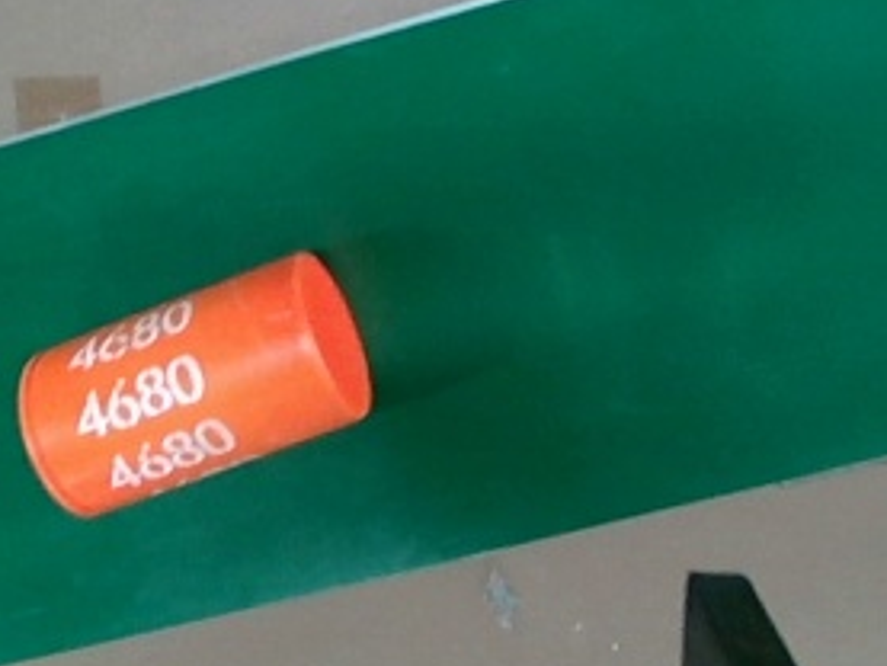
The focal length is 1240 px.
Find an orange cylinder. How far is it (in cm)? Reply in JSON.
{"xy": [248, 369], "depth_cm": 29.2}
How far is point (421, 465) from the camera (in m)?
0.345
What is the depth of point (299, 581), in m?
0.353
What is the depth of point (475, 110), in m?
0.327
